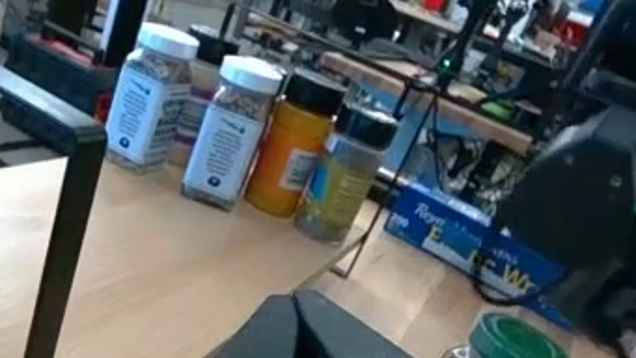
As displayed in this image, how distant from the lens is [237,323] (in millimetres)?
321

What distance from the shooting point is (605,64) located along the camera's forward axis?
38.3 centimetres

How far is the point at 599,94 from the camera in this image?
1.260 feet

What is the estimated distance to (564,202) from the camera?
0.346m

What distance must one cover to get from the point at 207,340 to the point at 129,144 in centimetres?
21.2

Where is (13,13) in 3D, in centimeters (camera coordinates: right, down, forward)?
(-175.5, -95.9, 332.1)

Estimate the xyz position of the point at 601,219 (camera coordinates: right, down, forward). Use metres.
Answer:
(0.148, 0.022, 0.342)

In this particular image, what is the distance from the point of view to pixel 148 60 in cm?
43.3

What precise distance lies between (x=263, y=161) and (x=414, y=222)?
0.269m

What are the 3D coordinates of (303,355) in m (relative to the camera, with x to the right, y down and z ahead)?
(-0.002, 0.025, 0.085)

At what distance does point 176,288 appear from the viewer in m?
0.341

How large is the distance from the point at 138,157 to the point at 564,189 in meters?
0.291

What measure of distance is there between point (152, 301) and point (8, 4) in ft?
11.887

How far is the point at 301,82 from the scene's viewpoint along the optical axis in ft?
1.520

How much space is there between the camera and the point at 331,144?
0.471m

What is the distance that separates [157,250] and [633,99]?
0.959 feet

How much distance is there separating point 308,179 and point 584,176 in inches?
8.18

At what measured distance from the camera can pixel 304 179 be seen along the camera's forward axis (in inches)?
19.09
